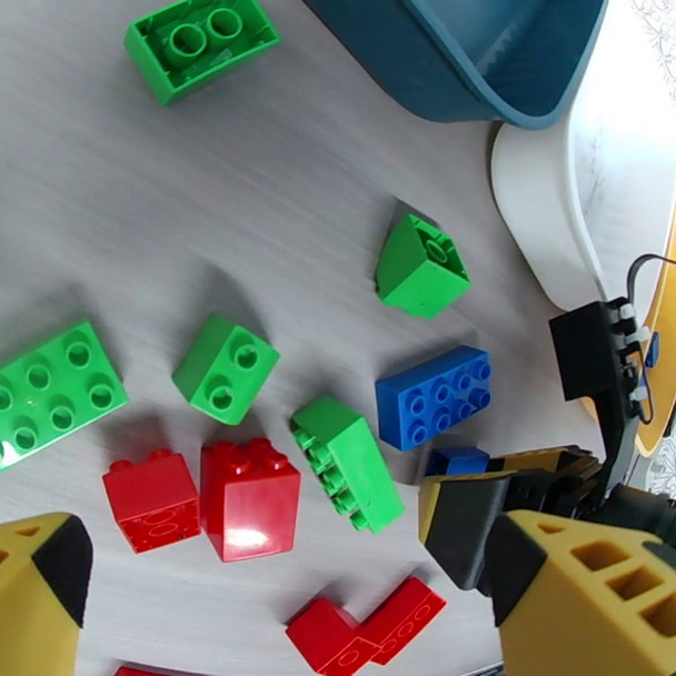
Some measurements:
Q: Work out how far left or right the small blue brick at 420,403 is from the claw. I need it in cm.
A: Right 6.8 cm
Q: Work out how far left or right the green brick at 189,43 is from the claw. I need it in cm.
A: Left 3.2 cm
Q: In the approach direction, what's the distance between the fingertips and the green brick at 189,43? I need it in cm.
A: 12.1 cm
Q: I'd like the distance from the camera to the small blue brick at 420,403. I need it in cm.
A: 21.1 cm
